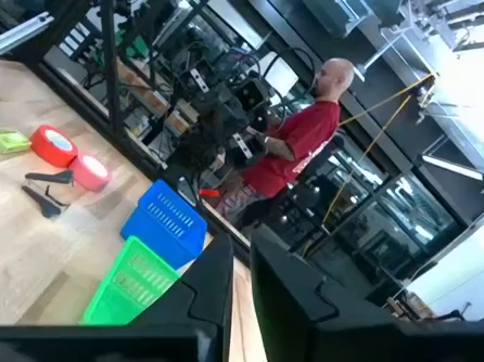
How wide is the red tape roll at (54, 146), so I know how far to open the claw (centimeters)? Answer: 6.1 centimeters
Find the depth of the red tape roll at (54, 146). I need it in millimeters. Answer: 473 millimeters
